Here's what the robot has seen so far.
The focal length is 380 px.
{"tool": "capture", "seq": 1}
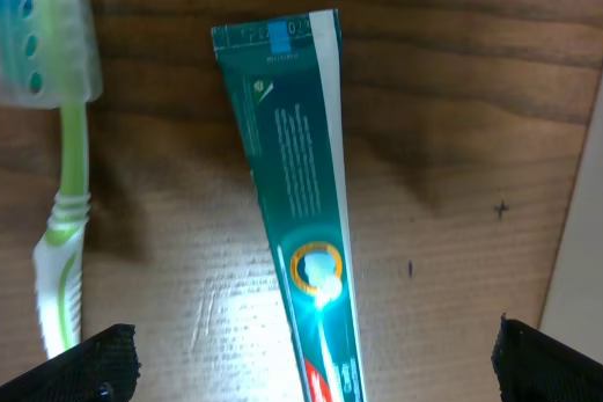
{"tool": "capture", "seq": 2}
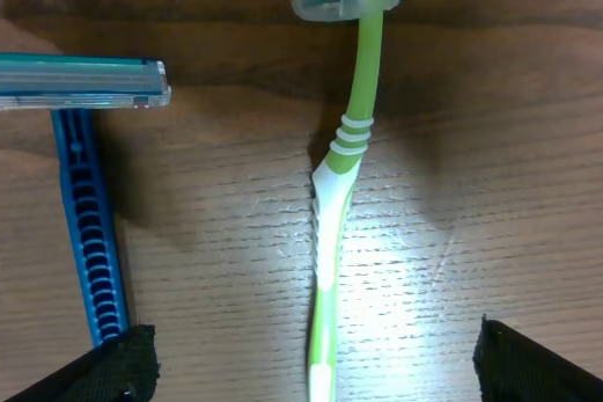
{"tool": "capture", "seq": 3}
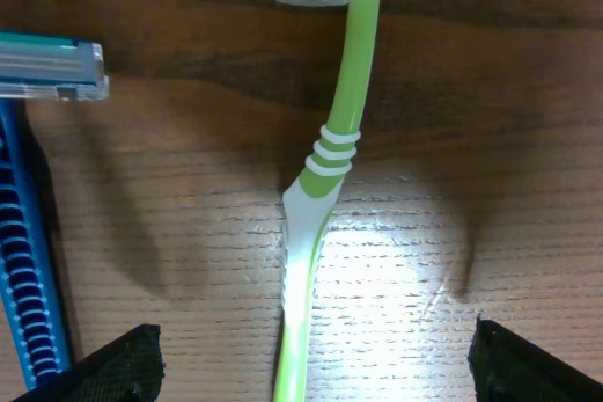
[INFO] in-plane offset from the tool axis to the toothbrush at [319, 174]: right: 0 cm, up: 4 cm
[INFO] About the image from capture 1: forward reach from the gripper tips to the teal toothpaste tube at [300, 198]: 2 cm
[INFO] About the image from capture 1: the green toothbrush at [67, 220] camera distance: 10 cm
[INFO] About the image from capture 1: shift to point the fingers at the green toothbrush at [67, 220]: left: 6 cm, up: 3 cm
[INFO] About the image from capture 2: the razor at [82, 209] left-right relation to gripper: left
